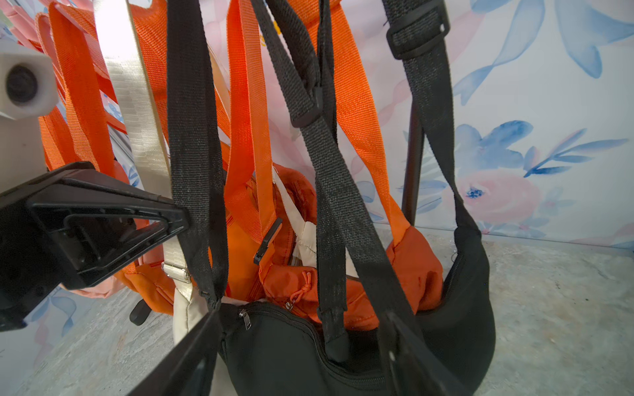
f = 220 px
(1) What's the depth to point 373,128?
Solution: 176 millimetres
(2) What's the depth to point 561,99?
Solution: 295 millimetres
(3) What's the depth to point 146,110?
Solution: 179 millimetres
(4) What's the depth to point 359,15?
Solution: 316 millimetres
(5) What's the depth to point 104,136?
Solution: 248 millimetres
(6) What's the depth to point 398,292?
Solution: 147 millimetres
